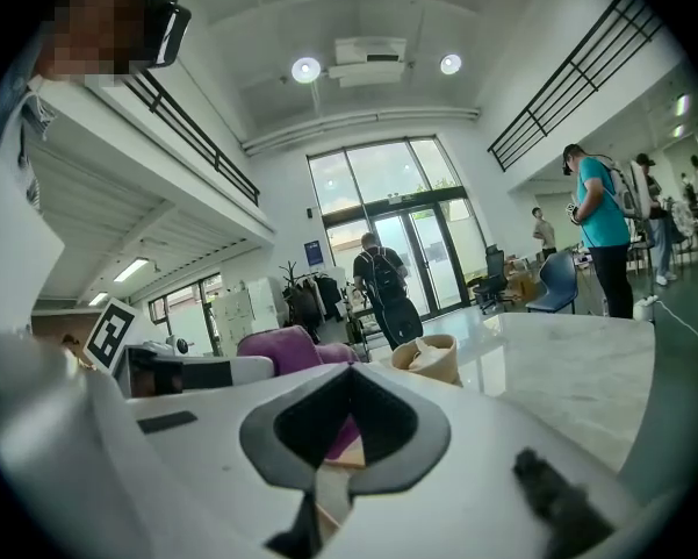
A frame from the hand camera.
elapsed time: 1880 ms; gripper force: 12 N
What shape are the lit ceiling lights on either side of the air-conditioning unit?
They are round.
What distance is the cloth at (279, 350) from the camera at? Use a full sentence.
From where the picture was taken, the cloth at (279, 350) is about 0.5 ft away.
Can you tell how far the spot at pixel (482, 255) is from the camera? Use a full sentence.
The spot at pixel (482, 255) appears at a camera distance of 10.9 ft.
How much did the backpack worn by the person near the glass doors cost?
I can't tell the backpack's price from the photo.
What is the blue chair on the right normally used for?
Sitting on
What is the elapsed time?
The elapsed time is 1880 ms.
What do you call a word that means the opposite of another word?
An antonym
